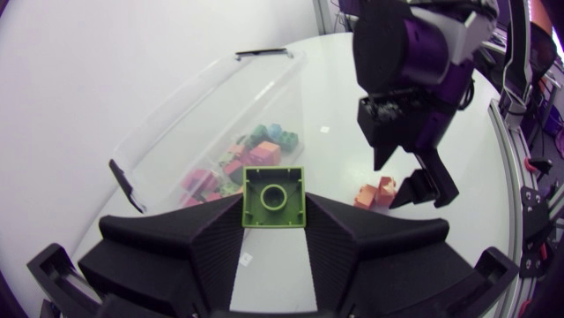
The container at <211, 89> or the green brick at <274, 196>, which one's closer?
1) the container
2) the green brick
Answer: 2
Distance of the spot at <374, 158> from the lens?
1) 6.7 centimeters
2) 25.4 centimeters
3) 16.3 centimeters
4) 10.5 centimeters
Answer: 2
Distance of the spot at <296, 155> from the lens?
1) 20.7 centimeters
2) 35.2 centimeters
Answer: 2
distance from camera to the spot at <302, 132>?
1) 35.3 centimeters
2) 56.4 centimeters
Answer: 1
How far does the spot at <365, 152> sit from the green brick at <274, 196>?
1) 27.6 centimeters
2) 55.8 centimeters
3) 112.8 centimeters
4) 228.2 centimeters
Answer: 1
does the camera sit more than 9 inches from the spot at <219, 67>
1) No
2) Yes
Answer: 2
